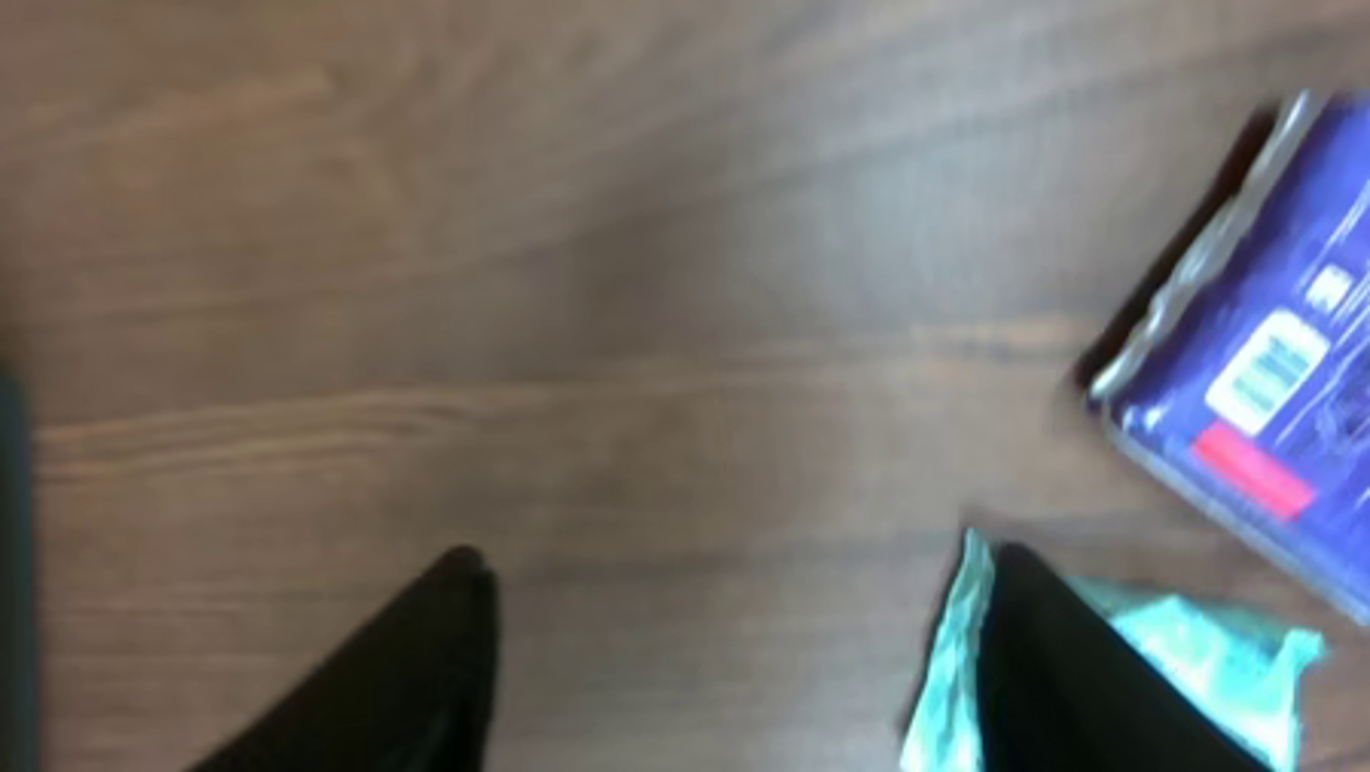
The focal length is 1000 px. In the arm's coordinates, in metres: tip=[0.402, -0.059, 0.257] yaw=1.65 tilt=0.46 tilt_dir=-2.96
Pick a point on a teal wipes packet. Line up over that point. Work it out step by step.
Teal wipes packet: pixel (1234, 657)
Where the gripper would land: (747, 342)
Gap right in the picture ≈ 0.165 m
Gap up in the picture ≈ -0.100 m
Picture right, in the arm's axes = (cos(yaw), sin(yaw)) = (cos(1.65), sin(1.65)) = (-0.079, 0.997)
Picture up, in the arm's axes = (-sin(yaw), cos(yaw)) = (-0.997, -0.079)
Move = gap right · picture right + gap up · picture up = 0.165 · (-0.079, 0.997) + (-0.100) · (-0.997, -0.079) = (0.087, 0.172) m
Target = tip + move = (0.402, -0.059) + (0.087, 0.172) = (0.489, 0.113) m
Length of the move = √(0.087² + 0.172²) = 0.193 m
Lined up before the move (within 0.02 m)? 0.193 ≥ 0.02, so no
